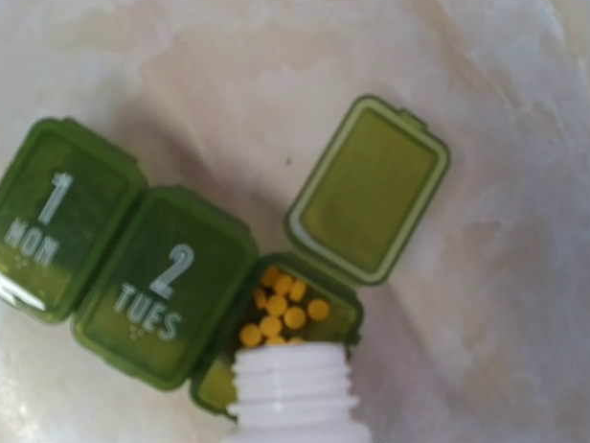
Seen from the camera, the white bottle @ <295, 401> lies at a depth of 8.5 cm.
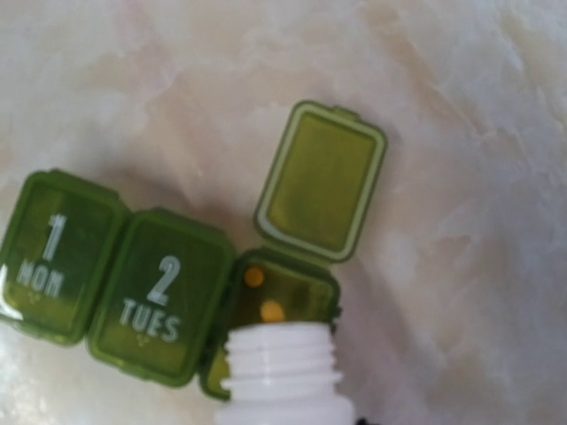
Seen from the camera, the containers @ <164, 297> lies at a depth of 10.8 cm.
